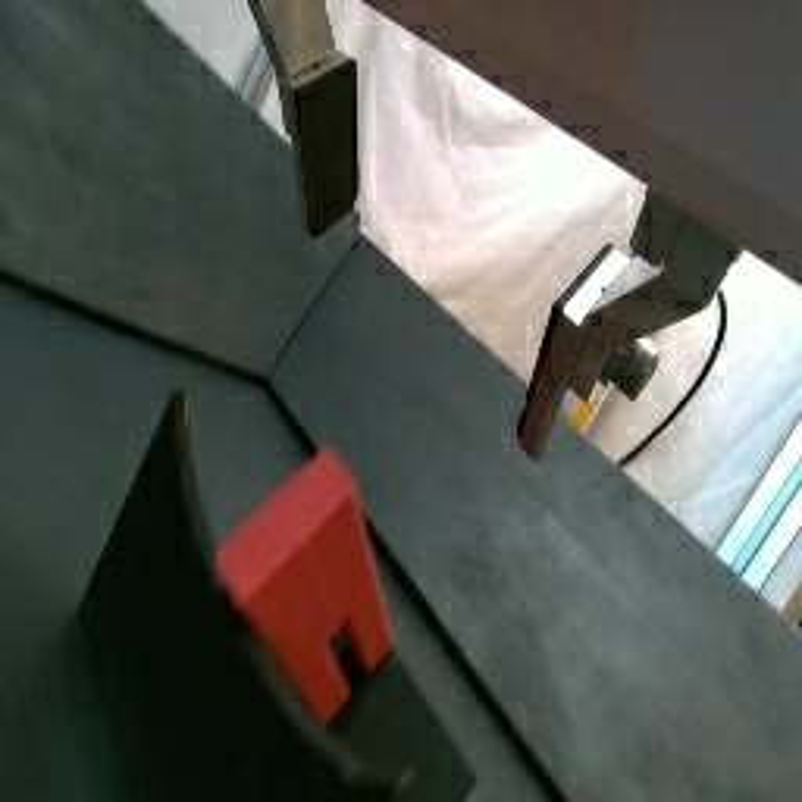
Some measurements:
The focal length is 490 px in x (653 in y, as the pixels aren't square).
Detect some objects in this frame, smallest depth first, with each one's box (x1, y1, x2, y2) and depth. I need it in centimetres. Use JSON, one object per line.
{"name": "black curved holder", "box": [78, 395, 470, 802], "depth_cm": 13.9}
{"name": "red block", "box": [216, 448, 392, 724], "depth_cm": 14.2}

